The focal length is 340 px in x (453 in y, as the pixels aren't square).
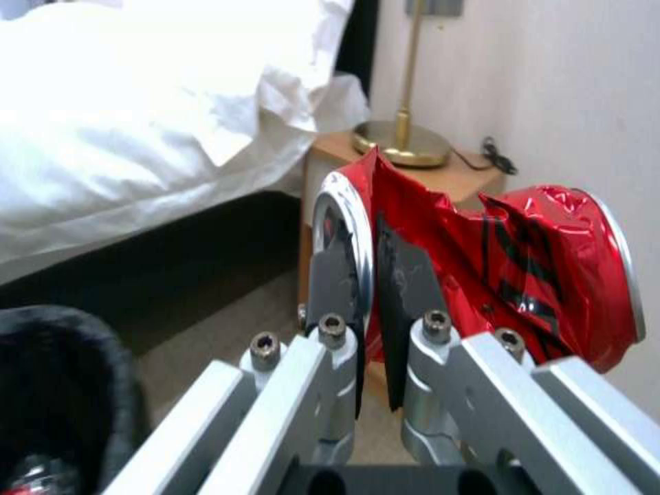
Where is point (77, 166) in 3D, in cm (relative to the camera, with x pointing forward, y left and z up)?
(51.6, 39.3, 9.7)

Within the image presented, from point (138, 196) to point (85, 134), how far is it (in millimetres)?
107

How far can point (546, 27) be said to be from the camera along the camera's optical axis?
742 millimetres

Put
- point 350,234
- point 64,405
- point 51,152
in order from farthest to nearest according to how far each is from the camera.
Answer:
point 51,152 → point 64,405 → point 350,234

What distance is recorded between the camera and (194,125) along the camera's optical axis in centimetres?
61.3

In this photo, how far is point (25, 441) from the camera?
0.33 metres

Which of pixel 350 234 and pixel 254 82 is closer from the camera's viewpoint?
pixel 350 234

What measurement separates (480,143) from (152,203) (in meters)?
0.80

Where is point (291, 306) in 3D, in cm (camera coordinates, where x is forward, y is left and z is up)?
(110.9, 13.0, -14.0)

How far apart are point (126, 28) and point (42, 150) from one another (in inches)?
13.34

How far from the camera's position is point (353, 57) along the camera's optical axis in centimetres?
107.5

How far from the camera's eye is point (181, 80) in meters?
0.59

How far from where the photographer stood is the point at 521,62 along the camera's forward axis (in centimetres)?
78.8

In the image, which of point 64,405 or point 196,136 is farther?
point 196,136

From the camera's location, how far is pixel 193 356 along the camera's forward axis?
915 millimetres

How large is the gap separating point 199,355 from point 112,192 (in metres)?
0.46

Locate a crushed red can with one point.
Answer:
[537,255]

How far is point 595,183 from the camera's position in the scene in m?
0.75
